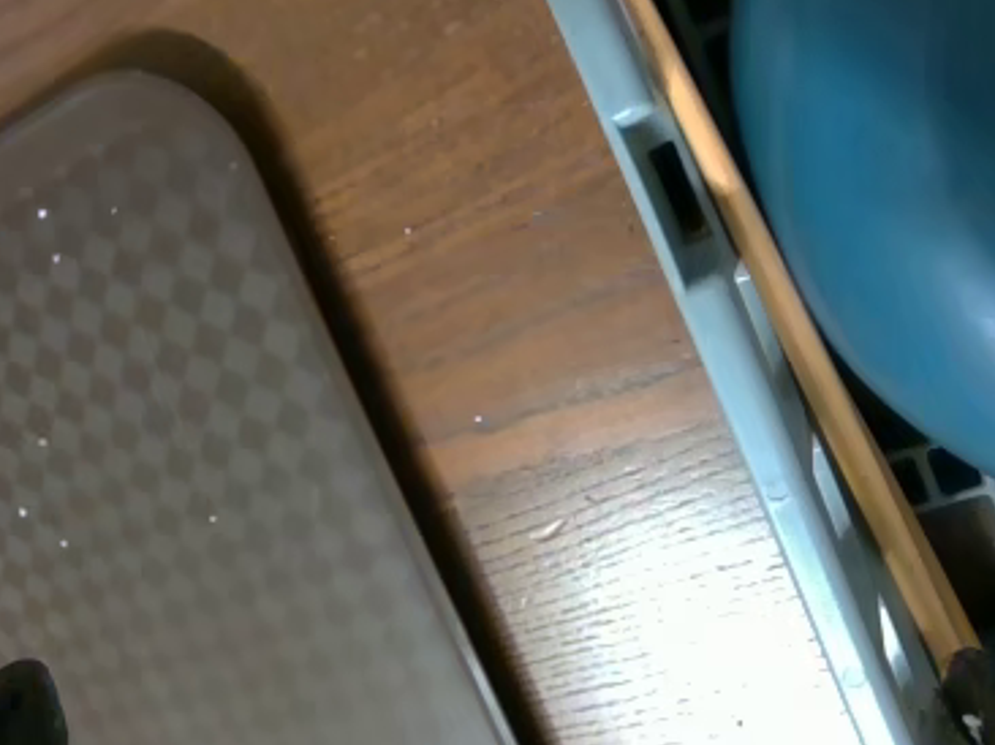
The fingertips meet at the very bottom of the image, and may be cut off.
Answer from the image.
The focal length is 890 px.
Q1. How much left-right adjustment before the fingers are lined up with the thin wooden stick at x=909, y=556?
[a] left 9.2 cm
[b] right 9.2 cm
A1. [b] right 9.2 cm

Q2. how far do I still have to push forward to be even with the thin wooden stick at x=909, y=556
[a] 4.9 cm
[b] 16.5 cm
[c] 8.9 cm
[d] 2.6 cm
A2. [c] 8.9 cm

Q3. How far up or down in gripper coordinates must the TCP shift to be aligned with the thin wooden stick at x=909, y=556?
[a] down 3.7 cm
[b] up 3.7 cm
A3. [a] down 3.7 cm

